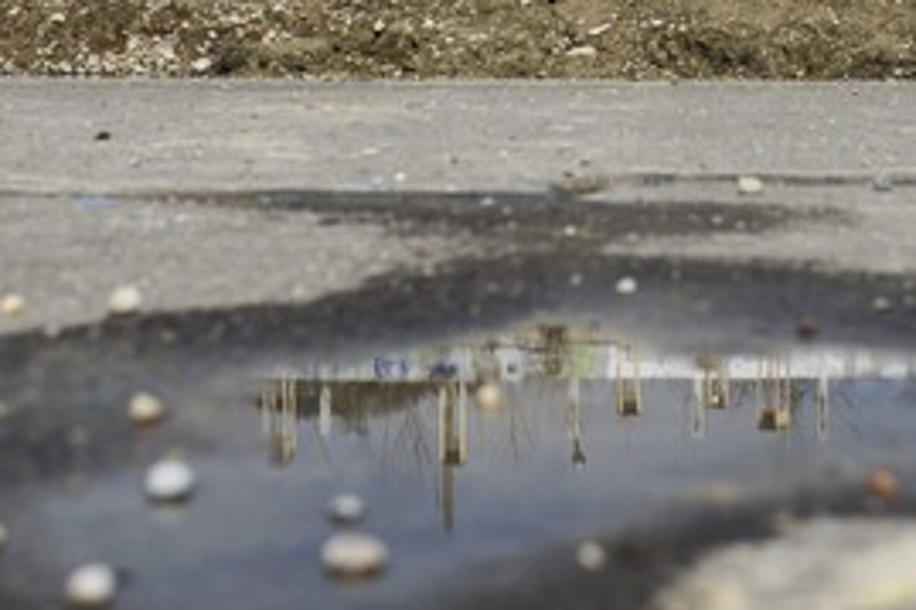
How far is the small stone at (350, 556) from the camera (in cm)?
274.6
